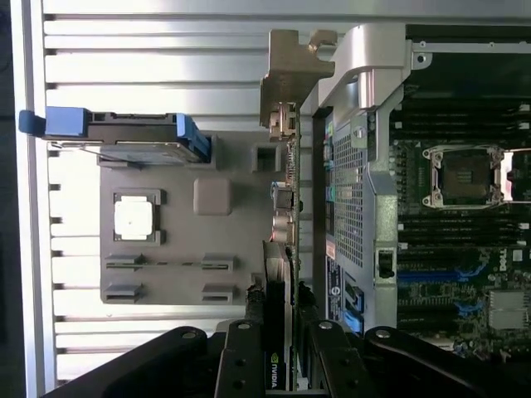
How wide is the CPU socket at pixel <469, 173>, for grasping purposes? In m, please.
About 0.088 m
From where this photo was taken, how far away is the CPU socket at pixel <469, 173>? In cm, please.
About 38.1 cm
